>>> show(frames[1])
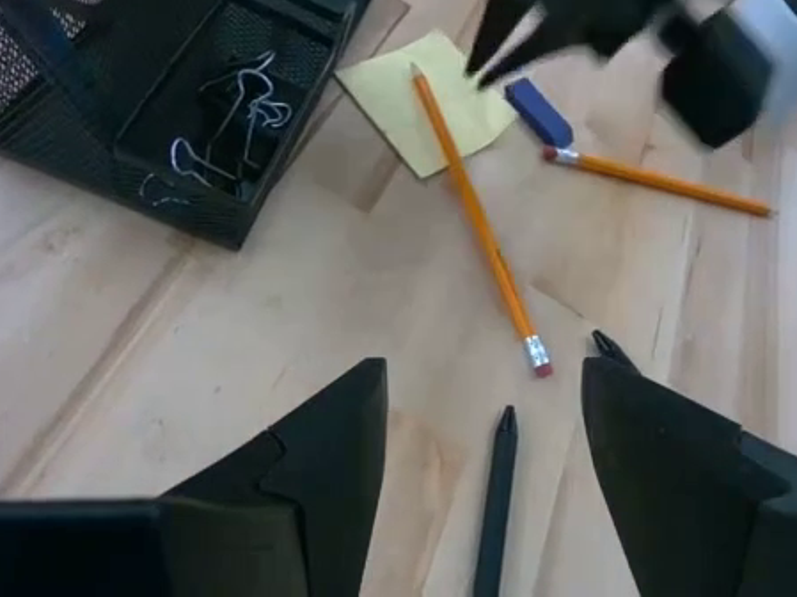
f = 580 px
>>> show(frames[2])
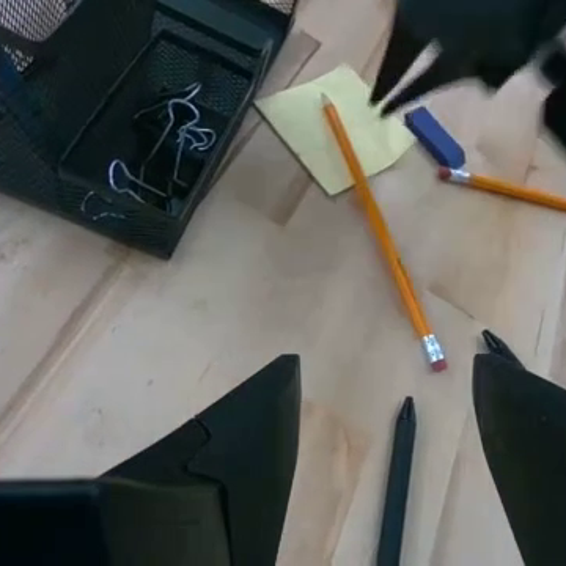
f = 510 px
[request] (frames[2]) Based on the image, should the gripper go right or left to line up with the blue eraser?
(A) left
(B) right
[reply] B
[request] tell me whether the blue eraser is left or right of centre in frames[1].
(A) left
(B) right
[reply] B
